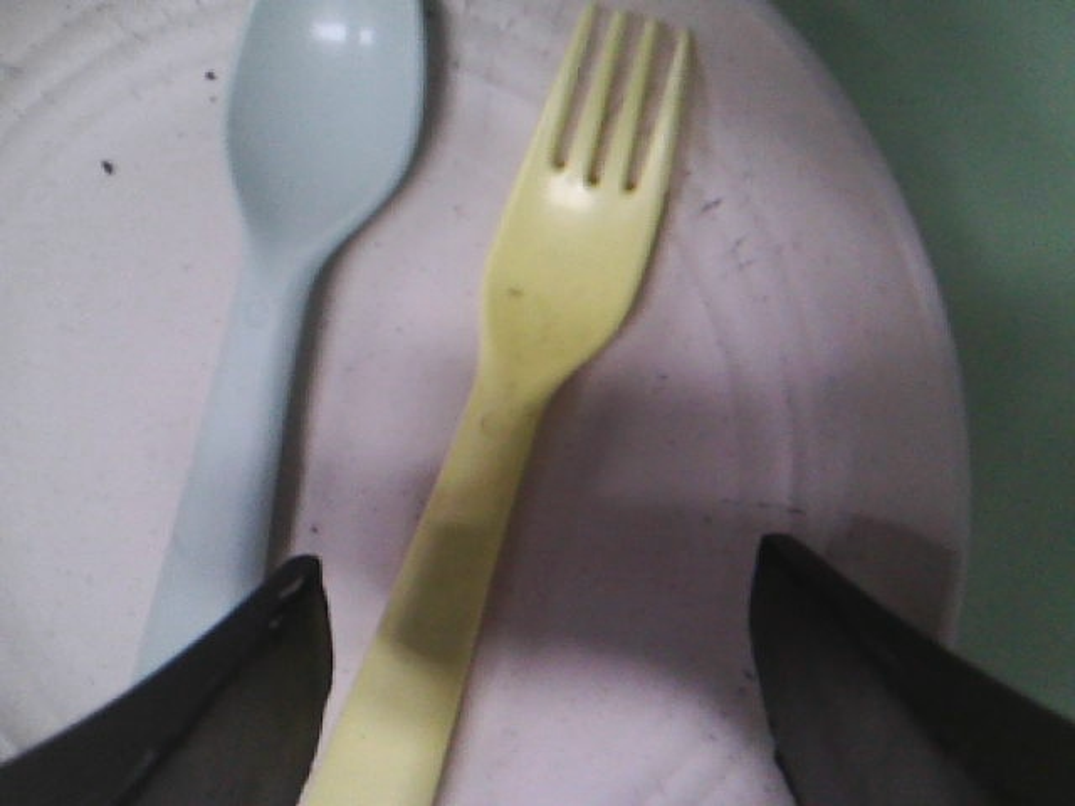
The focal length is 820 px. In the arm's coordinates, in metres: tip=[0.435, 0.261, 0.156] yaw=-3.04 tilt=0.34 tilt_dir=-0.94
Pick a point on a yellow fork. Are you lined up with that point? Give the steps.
Yellow fork: pixel (568, 256)
Spot straight below the gripper: (576, 562)
Offset right in the image ≈ 0.001 m
Offset up in the image ≈ 0.050 m
Image right, in the arm's axes = (cos(yaw), sin(yaw)) = (cos(-3.04), sin(-3.04)) = (-0.995, -0.101)
Image up, in the arm's axes = (-sin(yaw), cos(yaw)) = (0.101, -0.995)
Move = offset right × image right + offset up × image up = 0.001 × (-0.995, -0.101) + 0.050 × (0.101, -0.995) = (0.004, -0.050) m
New position = tip + move = (0.435, 0.261) + (0.004, -0.050) = (0.439, 0.211) m
Distance to move = √(0.004² + (-0.050)²) = 0.050 m
Lined up (within 0.02 m)? 0.050 ≥ 0.02, so no
